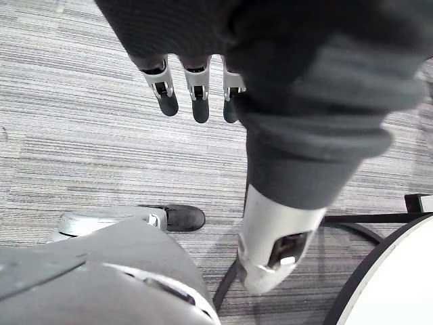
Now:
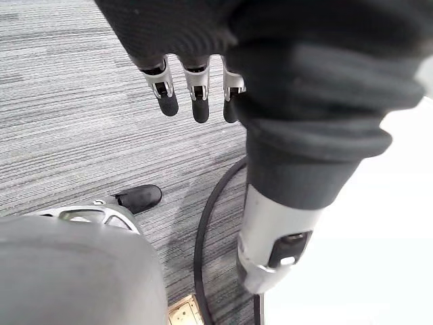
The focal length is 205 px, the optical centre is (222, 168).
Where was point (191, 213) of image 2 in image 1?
[225, 254]
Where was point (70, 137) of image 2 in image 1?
[149, 139]
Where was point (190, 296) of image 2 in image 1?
out of view
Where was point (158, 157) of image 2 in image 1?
[215, 185]
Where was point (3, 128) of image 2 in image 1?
[101, 112]
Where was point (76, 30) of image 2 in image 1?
hidden
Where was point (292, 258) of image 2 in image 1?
on the gripper
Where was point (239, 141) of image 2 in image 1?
hidden
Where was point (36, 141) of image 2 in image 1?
[122, 132]
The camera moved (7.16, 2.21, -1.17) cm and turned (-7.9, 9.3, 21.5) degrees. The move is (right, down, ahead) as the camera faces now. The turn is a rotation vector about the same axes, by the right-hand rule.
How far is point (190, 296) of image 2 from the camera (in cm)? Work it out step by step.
Match in image 1: out of view, so can't triangulate
Estimated depth ≈ 51.7 cm
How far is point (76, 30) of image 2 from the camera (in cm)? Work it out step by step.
Match in image 1: hidden, so can't triangulate
Estimated depth ≈ 58.3 cm
